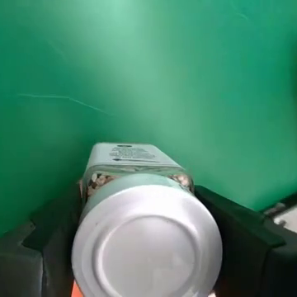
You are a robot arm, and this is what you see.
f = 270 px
How far back from the white-capped jar at (143, 239) is point (46, 55) along the optical axis? Round it. Write numbers in words.
Thirteen centimetres
How far apart are point (76, 175) and the white-capped jar at (143, 239) in real space, point to point? Round it. Write numbers in words.
Nineteen centimetres
Is the distance from the camera to point (109, 58) smaller than the distance from the camera to point (53, 208)? Write 1 for yes and 0 for no.
0
whats closer to the camera point (24, 23) or point (76, 175)
Point (24, 23)
What's the camera depth reading for point (53, 184)? Round it. Write numbers in words.
Twenty-five centimetres
In this picture, how far from the camera is point (295, 172)? Round it. Write numbers in words.
Thirty-four centimetres
What is the distance between point (109, 58) and point (53, 184), measured point to point? Round it. Write numbers in words.
Thirteen centimetres
Can you measure point (53, 208) to point (24, 23)? Round it. Write numbers in words.
Seventeen centimetres
